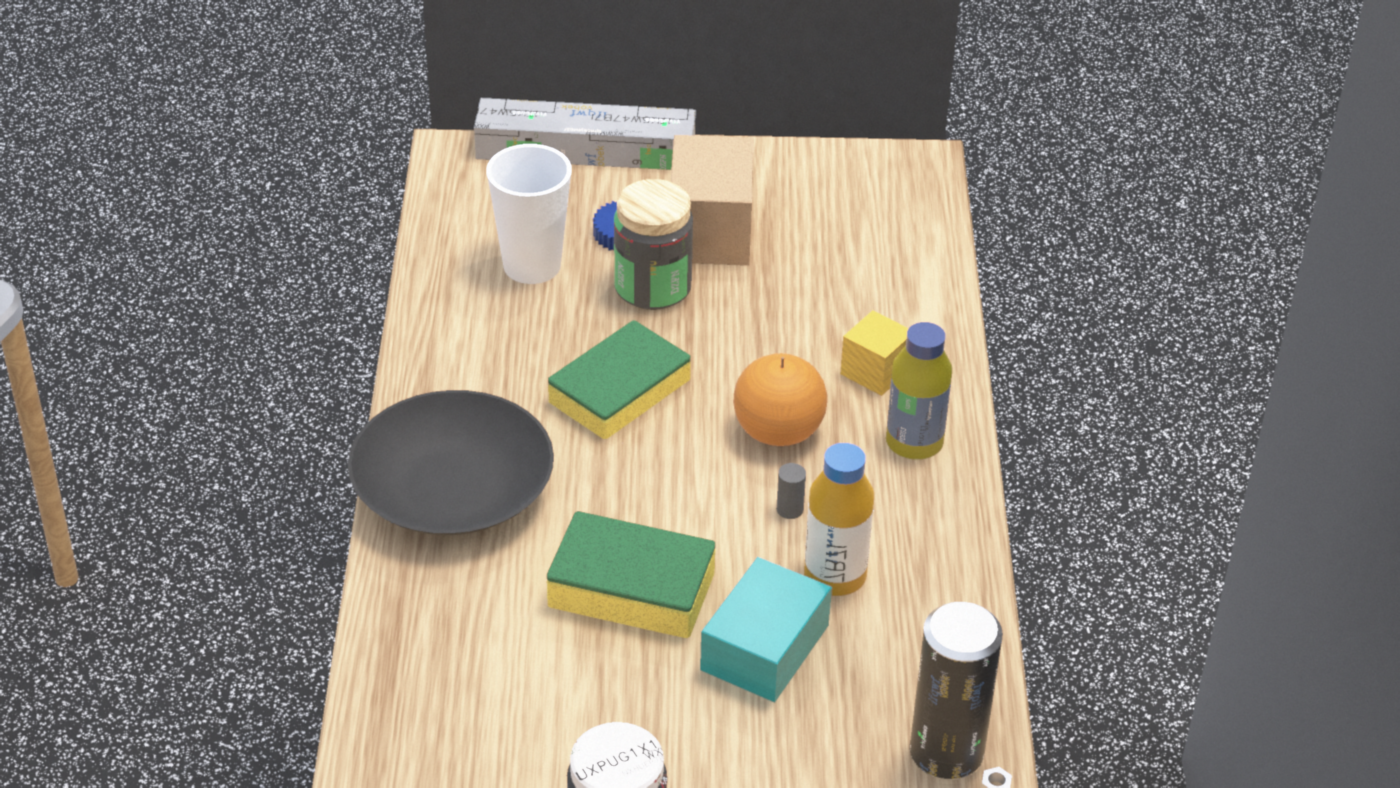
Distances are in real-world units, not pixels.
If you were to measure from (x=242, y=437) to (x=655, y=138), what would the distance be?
1237mm

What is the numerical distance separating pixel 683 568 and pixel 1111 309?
179.9 centimetres

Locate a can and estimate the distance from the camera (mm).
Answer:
[955, 690], 1666 mm

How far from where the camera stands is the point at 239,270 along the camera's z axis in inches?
139.14

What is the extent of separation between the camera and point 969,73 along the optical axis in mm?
3927

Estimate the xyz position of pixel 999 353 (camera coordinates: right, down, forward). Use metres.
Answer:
(0.416, -0.056, 3.436)

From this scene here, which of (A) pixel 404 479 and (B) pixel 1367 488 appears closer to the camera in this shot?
(A) pixel 404 479

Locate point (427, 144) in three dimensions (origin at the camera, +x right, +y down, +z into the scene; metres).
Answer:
(-0.250, -0.228, 2.265)

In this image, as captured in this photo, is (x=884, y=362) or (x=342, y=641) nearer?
(x=342, y=641)

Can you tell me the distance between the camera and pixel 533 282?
2121 mm

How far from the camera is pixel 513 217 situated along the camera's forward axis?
206.6cm

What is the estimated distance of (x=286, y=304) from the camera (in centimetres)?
348.2

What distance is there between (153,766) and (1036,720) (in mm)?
1040

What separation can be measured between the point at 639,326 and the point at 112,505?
1.357 metres

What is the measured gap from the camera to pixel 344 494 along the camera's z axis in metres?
3.207

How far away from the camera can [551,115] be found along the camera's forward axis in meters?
2.240

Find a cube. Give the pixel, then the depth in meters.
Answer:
[872, 351], 2.004 meters

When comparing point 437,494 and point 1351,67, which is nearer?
point 437,494

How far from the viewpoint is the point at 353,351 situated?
3.412 m
